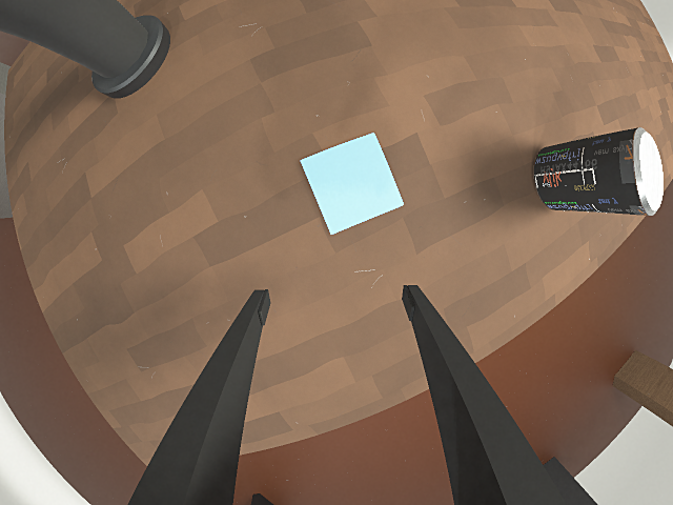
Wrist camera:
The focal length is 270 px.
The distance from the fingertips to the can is 210 mm.
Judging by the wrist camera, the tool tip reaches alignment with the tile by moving up.
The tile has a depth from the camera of 202 mm.
